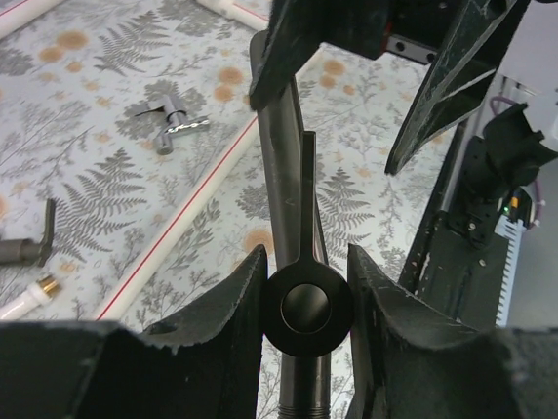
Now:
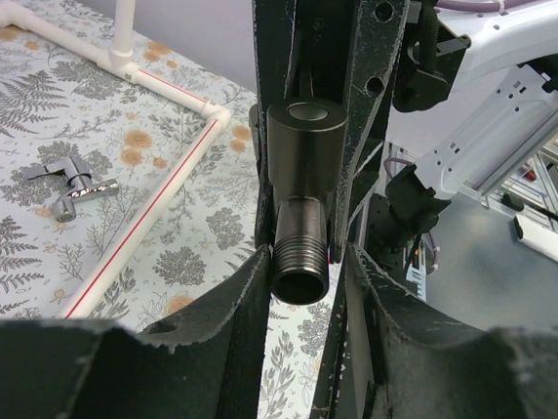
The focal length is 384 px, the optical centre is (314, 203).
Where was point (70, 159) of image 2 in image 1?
[169, 97]
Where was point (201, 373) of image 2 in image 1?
on the gripper
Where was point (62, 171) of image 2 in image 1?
[162, 108]
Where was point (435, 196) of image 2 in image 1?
[542, 142]
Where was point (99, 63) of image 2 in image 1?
[198, 0]
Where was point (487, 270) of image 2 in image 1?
out of view
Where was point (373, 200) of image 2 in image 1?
[471, 143]
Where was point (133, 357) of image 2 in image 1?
on the gripper
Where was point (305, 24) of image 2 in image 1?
moved
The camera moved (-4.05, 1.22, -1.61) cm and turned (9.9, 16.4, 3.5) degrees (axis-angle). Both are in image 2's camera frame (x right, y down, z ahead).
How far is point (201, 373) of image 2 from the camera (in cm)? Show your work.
In image 1: it moves with the camera, so can't triangulate
Estimated depth: about 5.4 cm
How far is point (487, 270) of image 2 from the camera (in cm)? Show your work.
In image 1: out of view, so can't triangulate
Estimated depth: about 72.7 cm
